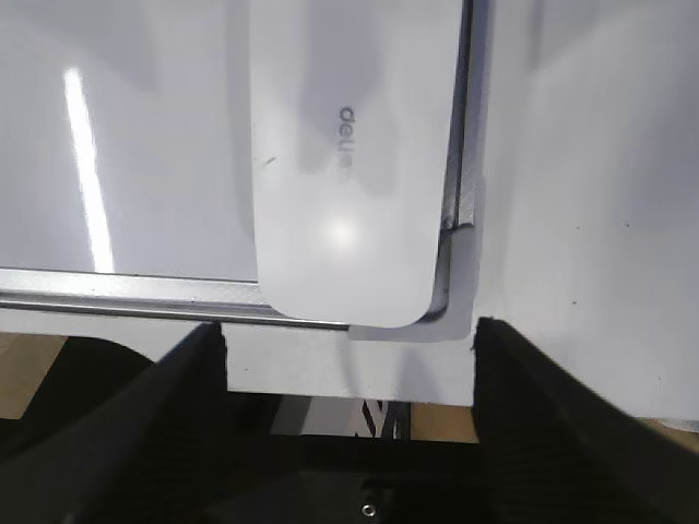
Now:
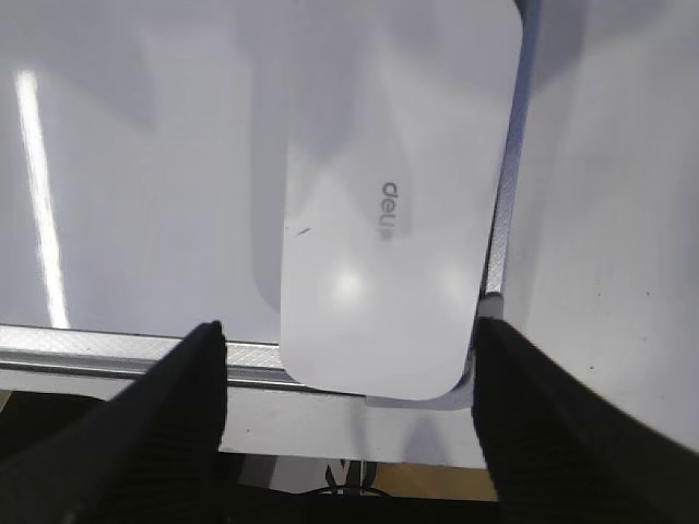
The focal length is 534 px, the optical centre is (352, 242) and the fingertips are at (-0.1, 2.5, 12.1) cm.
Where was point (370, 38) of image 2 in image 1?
out of view
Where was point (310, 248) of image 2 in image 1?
[278, 179]
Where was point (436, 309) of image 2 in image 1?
[399, 235]
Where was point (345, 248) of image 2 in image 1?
[310, 178]
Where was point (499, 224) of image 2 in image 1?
[466, 155]
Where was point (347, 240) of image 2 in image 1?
[311, 169]
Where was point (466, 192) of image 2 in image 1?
[419, 115]
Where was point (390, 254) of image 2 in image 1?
[352, 181]
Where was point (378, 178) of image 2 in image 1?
[334, 104]
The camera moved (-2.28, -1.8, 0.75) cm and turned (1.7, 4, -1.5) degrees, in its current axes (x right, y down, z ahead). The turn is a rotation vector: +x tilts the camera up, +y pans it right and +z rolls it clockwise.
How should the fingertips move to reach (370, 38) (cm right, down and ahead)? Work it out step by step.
Same point in image 1: out of view, so can't triangulate
Estimated depth ~ 14.5 cm
Right of the camera = (x - centre x) * depth / focal length = (370 - 352) * 14.5 / 534 = 0.5 cm
Down from the camera = (y - centre y) * depth / focal length = (38 - 242) * 14.5 / 534 = -5.5 cm
From the fingertips = (right, down, depth) - fingertips = (0.5, -5.5, 14.5) - (-0.1, 2.5, 12.1) = (0.6, -8.0, 2.4) cm
Would the fingertips close on that exact spot? no
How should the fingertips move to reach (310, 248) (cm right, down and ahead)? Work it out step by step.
Same point in image 1: (278, 179)
Lens distortion: small
With the camera's turn undone = (278, 179) rotated by (-1.7, -4, 1.5) degrees = (241, 192)
Disparity in x = 241 - 310 = -69 px
Pixels from centre = 241 - 352 = -111 px
Depth = (focal length * move right - pixels from centre * move ahead) / disparity = (534 * (-2.28) - (-111) * 0.75) / (-69) = (-1217.52 - (-83.25)) / (-69) = -1134.27 / (-69) = 16.4 cm
Right of the camera = (x - centre x) * depth / focal length = (310 - 352) * 16.4 / 534 = -1.3 cm
Down from the camera = (y - centre y) * depth / focal length = (248 - 242) * 16.4 / 534 = 0.2 cm
From the fingertips = (right, down, depth) - fingertips = (-1.3, 0.2, 16.4) - (-0.1, 2.5, 12.1) = (-1.2, -2.3, 4.3) cm
Would the fingertips close on that exact spot? no
